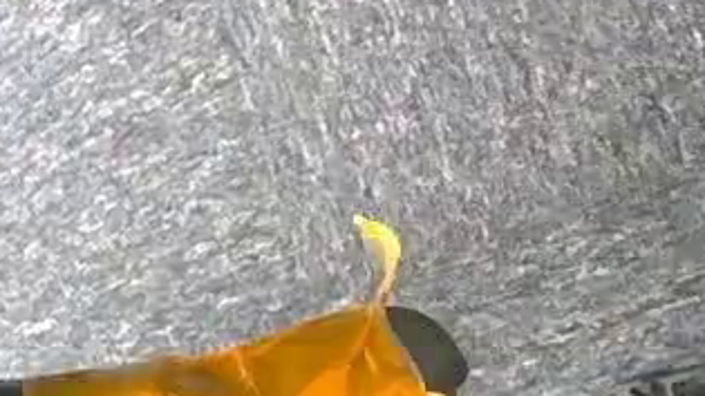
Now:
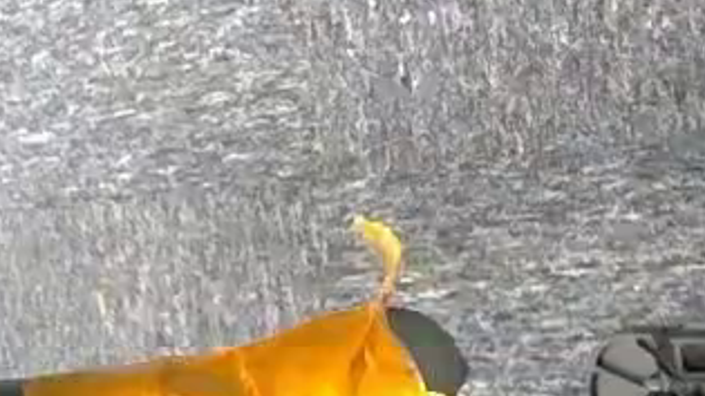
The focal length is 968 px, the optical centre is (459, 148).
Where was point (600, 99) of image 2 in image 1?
[547, 168]
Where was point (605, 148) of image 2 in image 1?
[561, 213]
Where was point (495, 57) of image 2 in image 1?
[444, 151]
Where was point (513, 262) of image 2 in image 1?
[502, 343]
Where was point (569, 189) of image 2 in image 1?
[537, 259]
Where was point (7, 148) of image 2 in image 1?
[15, 343]
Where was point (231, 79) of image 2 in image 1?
[210, 228]
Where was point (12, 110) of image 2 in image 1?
[14, 305]
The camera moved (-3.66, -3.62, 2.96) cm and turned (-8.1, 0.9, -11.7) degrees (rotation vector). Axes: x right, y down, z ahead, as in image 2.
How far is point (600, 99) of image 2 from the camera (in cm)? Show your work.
Match in image 1: (547, 168)
Lens distortion: small
Without the rotation = (547, 168) rotated by (8.1, -0.9, 11.7) degrees = (540, 48)
Shift in x = 540 - 600 = -60 px
Pixels from centre = 540 - 459 = 81 px
Depth = (focal length * move right - pixels from centre * move ahead) / shift = (968 * (-3.66) - 81 * 2.96) / (-60) = (-3542.88 - 239.76) / (-60) = -3782.64 / (-60) = 63.0 cm
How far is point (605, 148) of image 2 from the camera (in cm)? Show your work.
Match in image 1: (561, 213)
Lens distortion: small
Without the rotation = (561, 213) rotated by (8.1, -0.9, 11.7) degrees = (544, 95)
Shift in x = 544 - 605 = -61 px
Pixels from centre = 544 - 459 = 85 px
Depth = (focal length * move right - pixels from centre * move ahead) / shift = (968 * (-3.66) - 85 * 2.96) / (-61) = (-3542.88 - 251.6) / (-61) = -3794.48 / (-61) = 62.2 cm
